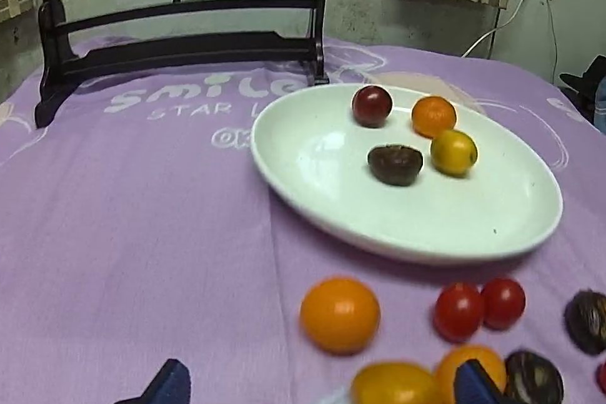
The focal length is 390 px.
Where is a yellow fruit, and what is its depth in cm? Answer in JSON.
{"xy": [395, 396], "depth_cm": 14.6}
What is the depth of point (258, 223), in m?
0.25
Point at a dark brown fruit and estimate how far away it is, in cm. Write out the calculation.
Position in the image: (395, 165)
Endpoints: (368, 165), (422, 165)
Size in the image = 422 − 368 = 54 px
Actual size ≈ 4.1 cm
Distance from the camera = focal length × actual size / size in the image = 390 × 4.1 / 54 = 29.6 cm
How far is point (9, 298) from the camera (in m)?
0.18
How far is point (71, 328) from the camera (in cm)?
18.0
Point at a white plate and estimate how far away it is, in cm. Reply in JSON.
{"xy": [308, 145], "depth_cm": 31.7}
